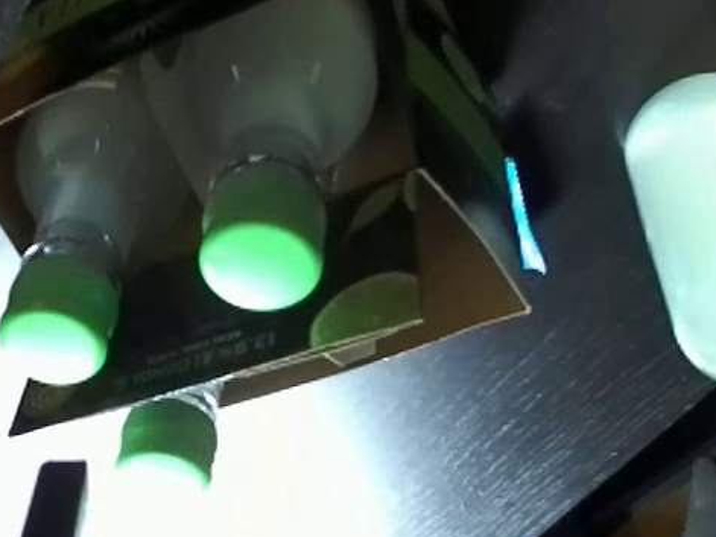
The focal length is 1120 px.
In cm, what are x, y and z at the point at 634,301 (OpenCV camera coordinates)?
(10.3, 1.4, 44.7)

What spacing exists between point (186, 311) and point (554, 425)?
0.267m

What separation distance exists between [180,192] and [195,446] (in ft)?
0.206

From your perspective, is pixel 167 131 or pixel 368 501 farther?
pixel 368 501

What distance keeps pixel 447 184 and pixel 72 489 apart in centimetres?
16.4

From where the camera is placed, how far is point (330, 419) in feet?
1.604

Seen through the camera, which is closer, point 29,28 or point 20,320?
point 20,320

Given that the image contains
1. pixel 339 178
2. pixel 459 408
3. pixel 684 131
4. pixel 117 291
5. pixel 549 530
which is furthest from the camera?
pixel 549 530

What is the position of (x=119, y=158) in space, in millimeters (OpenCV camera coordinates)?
(-58, -27, 269)

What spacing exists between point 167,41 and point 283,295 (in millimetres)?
69

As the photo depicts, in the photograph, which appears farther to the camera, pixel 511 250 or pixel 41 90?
pixel 511 250

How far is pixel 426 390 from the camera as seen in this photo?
478 mm

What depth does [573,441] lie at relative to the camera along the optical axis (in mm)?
497

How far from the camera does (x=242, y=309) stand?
25.5 centimetres

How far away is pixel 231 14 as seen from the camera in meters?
0.247

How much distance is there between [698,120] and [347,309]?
17.5 cm

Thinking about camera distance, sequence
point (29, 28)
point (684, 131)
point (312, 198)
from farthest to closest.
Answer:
point (684, 131)
point (29, 28)
point (312, 198)

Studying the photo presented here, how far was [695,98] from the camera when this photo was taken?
14.92 inches

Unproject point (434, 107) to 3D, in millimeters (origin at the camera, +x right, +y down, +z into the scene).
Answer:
(19, -42, 308)

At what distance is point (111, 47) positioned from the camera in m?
0.266

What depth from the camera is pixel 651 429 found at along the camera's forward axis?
1.613ft

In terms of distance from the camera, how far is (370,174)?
0.277 metres

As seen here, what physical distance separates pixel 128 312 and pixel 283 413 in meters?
0.224
